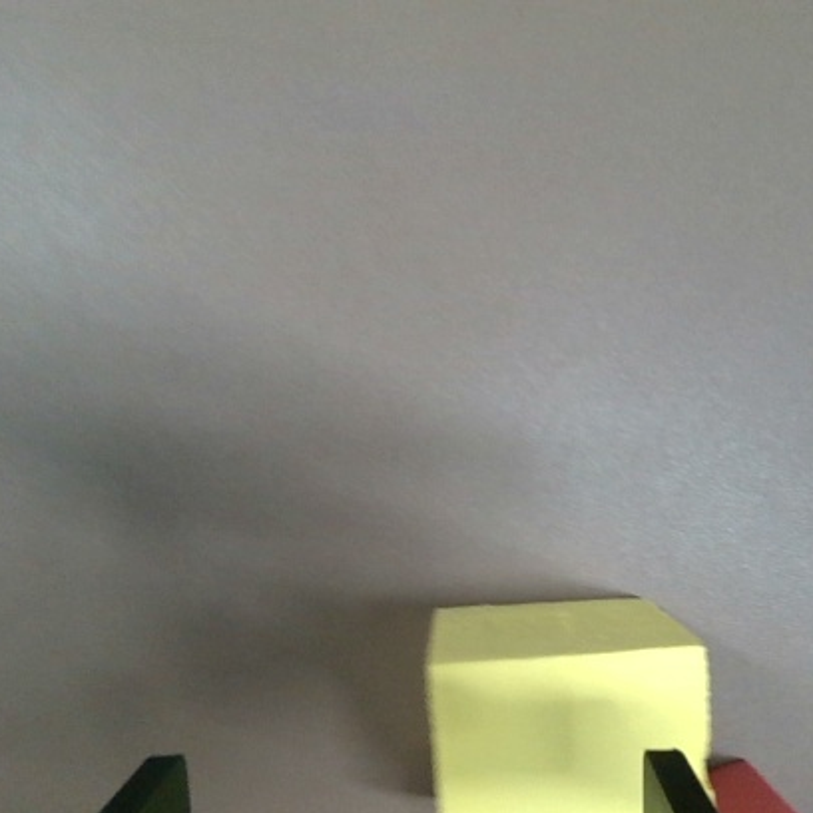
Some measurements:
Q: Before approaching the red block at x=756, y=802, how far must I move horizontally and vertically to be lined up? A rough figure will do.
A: Slide 0.09m to the right and 0.03m down.
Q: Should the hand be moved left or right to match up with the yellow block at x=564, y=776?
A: Looks like right.
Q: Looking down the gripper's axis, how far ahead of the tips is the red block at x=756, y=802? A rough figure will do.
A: 0.04m along the approach axis.
